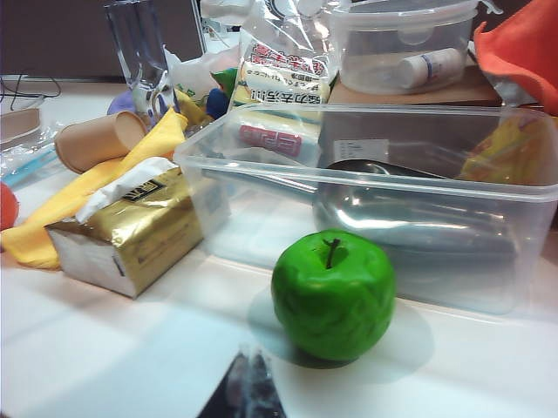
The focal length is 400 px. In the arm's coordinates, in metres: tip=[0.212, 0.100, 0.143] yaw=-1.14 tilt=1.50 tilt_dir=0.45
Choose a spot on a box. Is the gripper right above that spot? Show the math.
Box: pixel (462, 239)
Where the gripper would land: below the picture
Gap right in the picture ~ 0.113 m
Gap up in the picture ~ 0.137 m
Picture right, in the arm's axes = (cos(yaw), sin(yaw)) = (cos(-1.14), sin(-1.14)) = (0.418, -0.909)
Picture up, in the arm's axes = (-sin(yaw), cos(yaw)) = (0.909, 0.418)
Move = gap right * picture right + gap up * picture up = 0.113 * (0.418, -0.909) + 0.137 * (0.909, 0.418) = (0.172, -0.045) m
Goal = tip + move = (0.212, 0.100) + (0.172, -0.045) = (0.384, 0.055) m
Distance to move = sqrt(0.172**2 + (-0.045)**2) = 0.178 m
Lined up (within 0.02 m)? 0.178 >= 0.02, so no
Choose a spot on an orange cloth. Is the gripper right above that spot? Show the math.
Orange cloth: pixel (518, 50)
Where the gripper would land: below the picture
Gap right in the picture ~ 0.214 m
Gap up in the picture ~ 0.287 m
Picture right, in the arm's axes = (cos(yaw), sin(yaw)) = (cos(-1.14), sin(-1.14)) = (0.418, -0.909)
Picture up, in the arm's axes = (-sin(yaw), cos(yaw)) = (0.909, 0.418)
Move = gap right * picture right + gap up * picture up = 0.214 * (0.418, -0.909) + 0.287 * (0.909, 0.418) = (0.350, -0.075) m
Goal = tip + move = (0.212, 0.100) + (0.350, -0.075) = (0.562, 0.025) m
Distance to move = sqrt(0.350**2 + (-0.075)**2) = 0.358 m
Lined up (within 0.02 m)? 0.358 >= 0.02, so no
